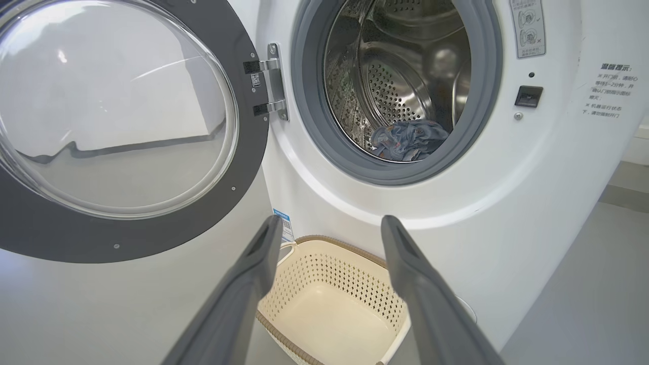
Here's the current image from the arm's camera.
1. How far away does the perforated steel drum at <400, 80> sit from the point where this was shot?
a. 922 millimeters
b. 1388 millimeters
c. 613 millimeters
c
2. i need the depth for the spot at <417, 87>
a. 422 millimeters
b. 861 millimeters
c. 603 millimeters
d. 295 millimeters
c
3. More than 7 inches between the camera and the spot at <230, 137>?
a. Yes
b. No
a
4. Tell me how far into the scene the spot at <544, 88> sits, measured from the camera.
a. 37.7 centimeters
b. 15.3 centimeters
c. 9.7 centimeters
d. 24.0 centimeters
d
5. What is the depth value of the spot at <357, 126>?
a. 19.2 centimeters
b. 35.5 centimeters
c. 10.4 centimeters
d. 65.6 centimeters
d
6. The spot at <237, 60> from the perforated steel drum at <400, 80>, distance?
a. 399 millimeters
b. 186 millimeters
a
